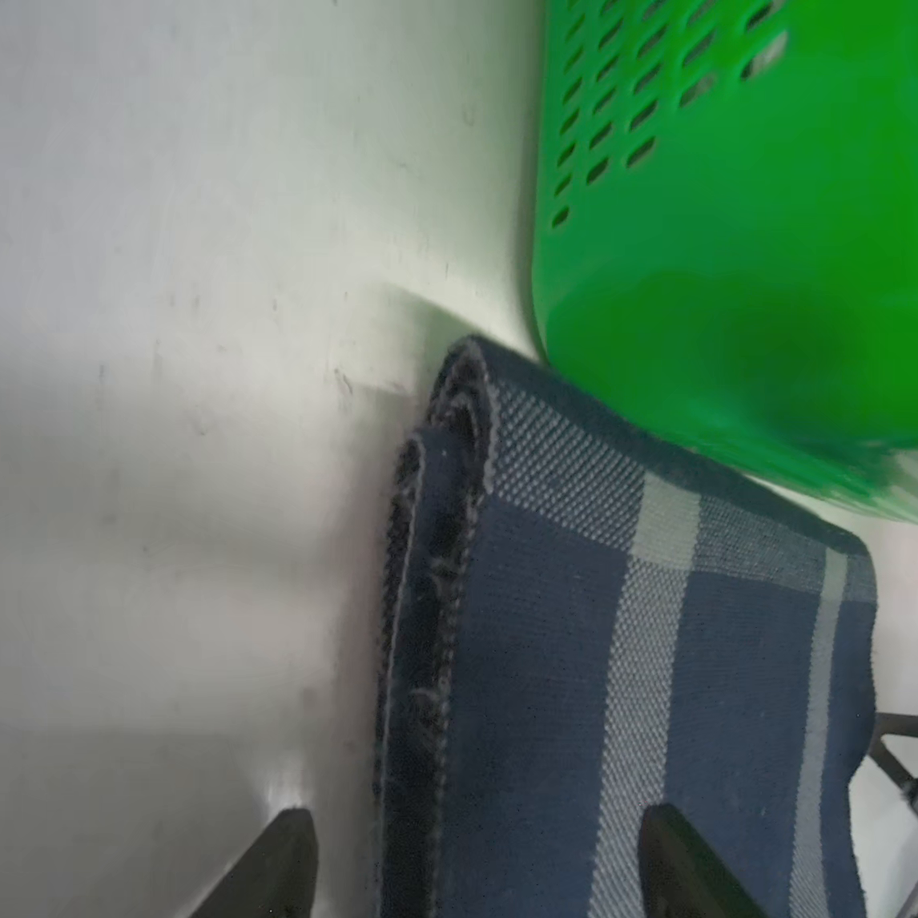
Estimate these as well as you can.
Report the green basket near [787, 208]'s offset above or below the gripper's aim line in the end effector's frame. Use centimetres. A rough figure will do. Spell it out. up by nine centimetres
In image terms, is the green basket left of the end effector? no
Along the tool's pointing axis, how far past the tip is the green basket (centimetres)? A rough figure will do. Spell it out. four centimetres
